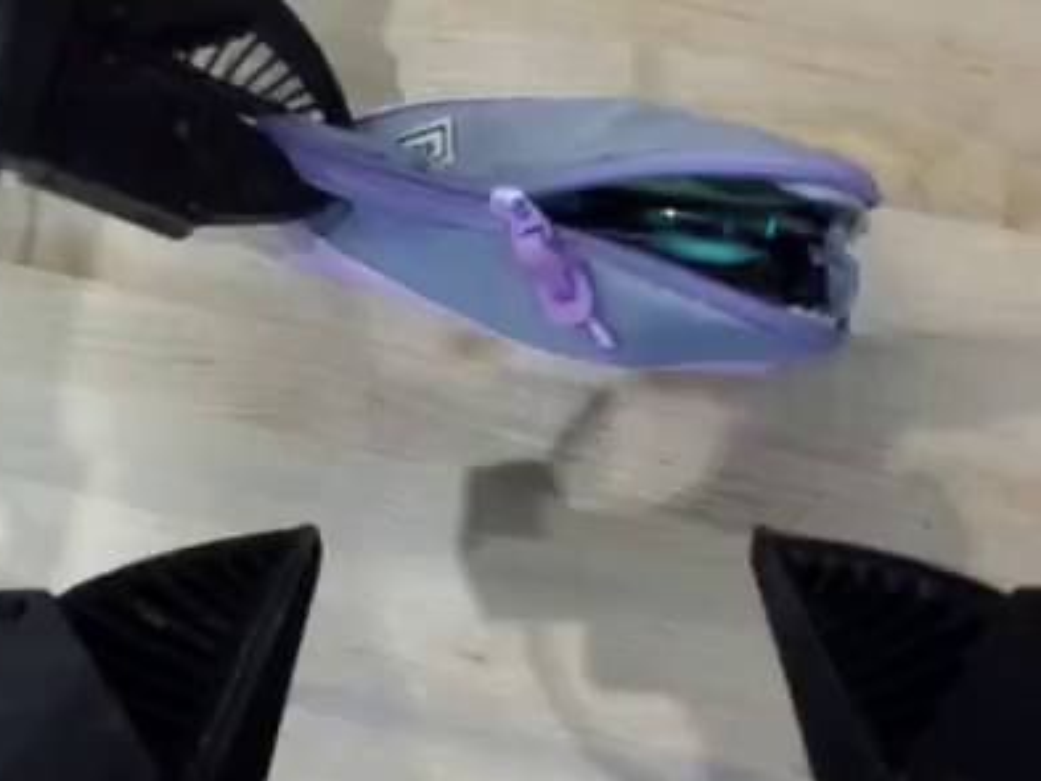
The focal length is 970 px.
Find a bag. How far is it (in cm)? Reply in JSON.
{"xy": [515, 197], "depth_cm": 29.5}
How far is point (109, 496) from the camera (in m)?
0.424
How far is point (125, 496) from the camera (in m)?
0.423
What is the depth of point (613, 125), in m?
0.319
